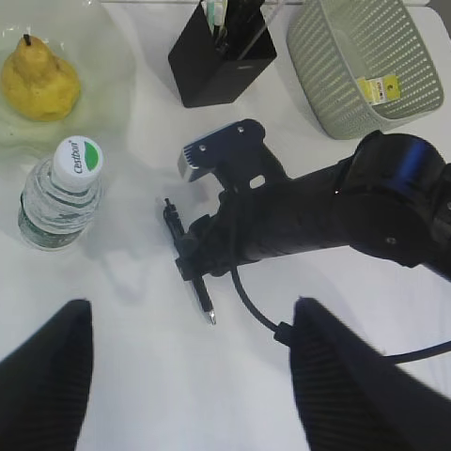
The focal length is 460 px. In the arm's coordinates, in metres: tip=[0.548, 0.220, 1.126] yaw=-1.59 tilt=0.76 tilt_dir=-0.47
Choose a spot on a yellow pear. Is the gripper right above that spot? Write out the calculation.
Yellow pear: pixel (38, 82)
Going straight down, the gripper lands at: (40, 347)
Gap right in the image ~ -0.033 m
Gap up in the image ~ 0.237 m
Image right, in the arm's axes = (cos(yaw), sin(yaw)) = (cos(-1.59), sin(-1.59)) = (-0.019, -1.000)
Image up, in the arm's axes = (-sin(yaw), cos(yaw)) = (1.000, -0.019)
Move = gap right * image right + gap up * image up = -0.033 * (-0.019, -1.000) + 0.237 * (1.000, -0.019) = (0.238, 0.028) m
Target = tip + move = (0.548, 0.220) + (0.238, 0.028) = (0.786, 0.248) m
Distance to move = sqrt(0.238**2 + 0.028**2) = 0.240 m
Lined up (within 0.02 m)? 0.240 >= 0.02, so no
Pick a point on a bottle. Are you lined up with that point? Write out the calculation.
Bottle: pixel (62, 193)
Going straight down, the gripper lands at: (40, 347)
Gap right in the image ~ -0.012 m (measured parallel to the ground, though from here the point appears right of the landing spot)
Gap up in the image ~ 0.103 m
Image right, in the arm's axes = (cos(yaw), sin(yaw)) = (cos(-1.59), sin(-1.59)) = (-0.019, -1.000)
Image up, in the arm's axes = (-sin(yaw), cos(yaw)) = (1.000, -0.019)
Move = gap right * image right + gap up * image up = -0.012 * (-0.019, -1.000) + 0.103 * (1.000, -0.019) = (0.103, 0.010) m
Target = tip + move = (0.548, 0.220) + (0.103, 0.010) = (0.651, 0.230) m
Distance to move = sqrt(0.103**2 + 0.010**2) = 0.103 m
Lined up (within 0.02 m)? 0.103 >= 0.02, so no
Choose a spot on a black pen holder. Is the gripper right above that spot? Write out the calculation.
Black pen holder: pixel (209, 79)
Going straight down, the gripper lands at: (40, 347)
Gap right in the image ~ 0.144 m
Gap up in the image ~ 0.285 m
Image right, in the arm's axes = (cos(yaw), sin(yaw)) = (cos(-1.59), sin(-1.59)) = (-0.019, -1.000)
Image up, in the arm's axes = (-sin(yaw), cos(yaw)) = (1.000, -0.019)
Move = gap right * image right + gap up * image up = 0.144 * (-0.019, -1.000) + 0.285 * (1.000, -0.019) = (0.282, -0.149) m
Target = tip + move = (0.548, 0.220) + (0.282, -0.149) = (0.830, 0.071) m
Distance to move = sqrt(0.282**2 + (-0.149)**2) = 0.319 m
Lined up (within 0.02 m)? 0.319 >= 0.02, so no
